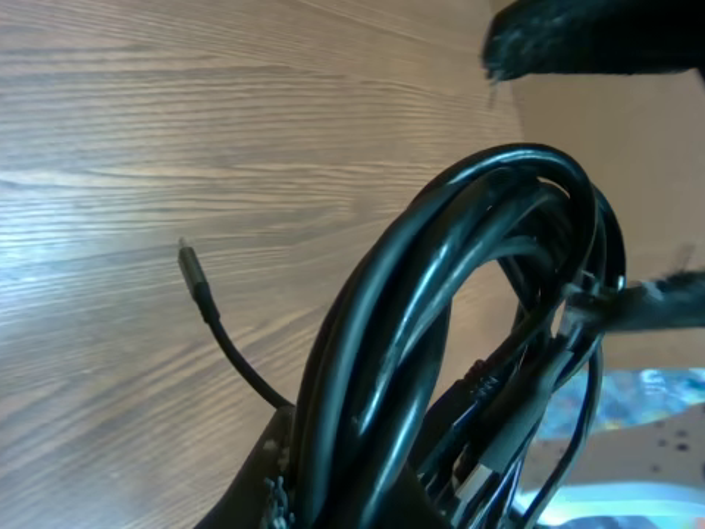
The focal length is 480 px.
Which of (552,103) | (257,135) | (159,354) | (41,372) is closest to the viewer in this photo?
(41,372)

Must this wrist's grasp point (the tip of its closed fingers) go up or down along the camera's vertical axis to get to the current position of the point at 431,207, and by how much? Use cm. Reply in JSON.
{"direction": "up", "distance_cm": 4.3}

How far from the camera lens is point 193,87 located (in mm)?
472

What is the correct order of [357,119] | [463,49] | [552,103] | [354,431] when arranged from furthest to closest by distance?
[552,103], [463,49], [357,119], [354,431]

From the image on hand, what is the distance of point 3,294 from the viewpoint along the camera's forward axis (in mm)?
334

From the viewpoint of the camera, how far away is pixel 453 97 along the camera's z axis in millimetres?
819

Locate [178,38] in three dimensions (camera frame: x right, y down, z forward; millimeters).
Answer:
(-174, -225, 470)

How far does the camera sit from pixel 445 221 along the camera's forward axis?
8.1cm

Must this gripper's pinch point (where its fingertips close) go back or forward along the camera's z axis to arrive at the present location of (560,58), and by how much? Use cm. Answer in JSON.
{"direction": "forward", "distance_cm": 2.0}

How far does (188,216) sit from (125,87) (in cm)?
12.8

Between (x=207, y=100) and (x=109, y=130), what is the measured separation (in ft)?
0.361

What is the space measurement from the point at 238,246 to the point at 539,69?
395 millimetres

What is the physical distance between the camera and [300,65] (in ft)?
1.905

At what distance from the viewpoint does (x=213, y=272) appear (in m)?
0.453

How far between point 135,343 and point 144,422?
0.065 metres

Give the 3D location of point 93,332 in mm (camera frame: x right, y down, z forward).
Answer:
(-205, 54, 370)

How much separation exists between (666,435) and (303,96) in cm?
48.8

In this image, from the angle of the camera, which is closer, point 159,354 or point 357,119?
point 159,354

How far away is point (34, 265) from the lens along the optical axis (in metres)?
0.350

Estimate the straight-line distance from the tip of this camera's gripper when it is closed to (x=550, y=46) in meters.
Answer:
0.099

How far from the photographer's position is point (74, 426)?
13.77 inches

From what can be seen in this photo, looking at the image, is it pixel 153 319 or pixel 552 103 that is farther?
pixel 552 103

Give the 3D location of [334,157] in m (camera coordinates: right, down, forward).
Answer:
(-0.023, -0.132, 0.593)

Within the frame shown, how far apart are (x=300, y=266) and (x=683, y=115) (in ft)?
2.343

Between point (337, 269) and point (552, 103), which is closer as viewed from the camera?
point (337, 269)

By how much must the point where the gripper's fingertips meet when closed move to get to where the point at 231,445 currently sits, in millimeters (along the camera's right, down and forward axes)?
(-108, 133, 339)

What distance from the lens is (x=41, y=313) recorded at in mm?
348
